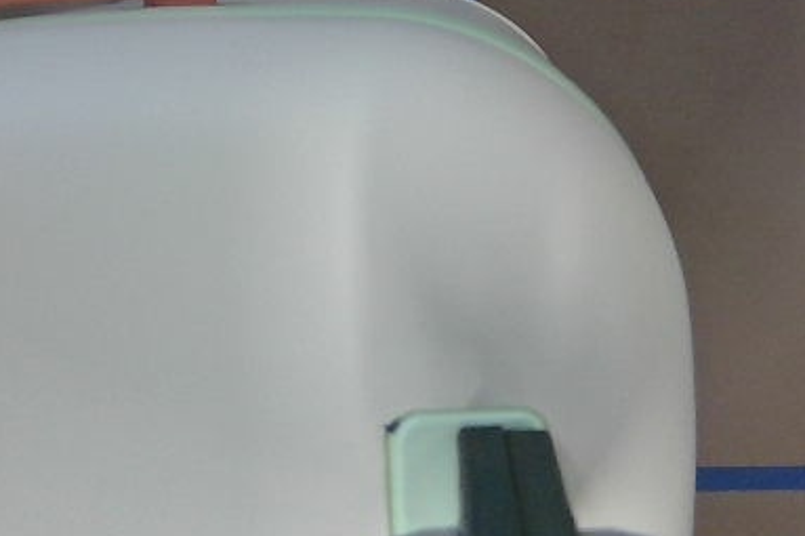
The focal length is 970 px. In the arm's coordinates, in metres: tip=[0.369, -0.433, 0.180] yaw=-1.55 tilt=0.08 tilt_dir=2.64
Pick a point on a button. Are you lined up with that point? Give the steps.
Button: pixel (431, 459)
Going straight down, the gripper lands at: (487, 215)
Offset right in the picture ≈ -0.012 m
Offset up in the picture ≈ 0.005 m (measured parallel to the ground, though from here the point appears below the landing spot)
Picture right, in the arm's axes = (cos(yaw), sin(yaw)) = (cos(-1.55), sin(-1.55)) = (0.021, -1.000)
Picture up, in the arm's axes = (-sin(yaw), cos(yaw)) = (1.000, 0.021)
Move = offset right × picture right + offset up × picture up = -0.012 × (0.021, -1.000) + 0.005 × (1.000, 0.021) = (0.005, 0.012) m
New position = tip + move = (0.369, -0.433) + (0.005, 0.012) = (0.374, -0.421) m
Length of the move = √(0.005² + 0.012²) = 0.013 m
Lined up (within 0.02 m)? 0.013 < 0.02, so yes
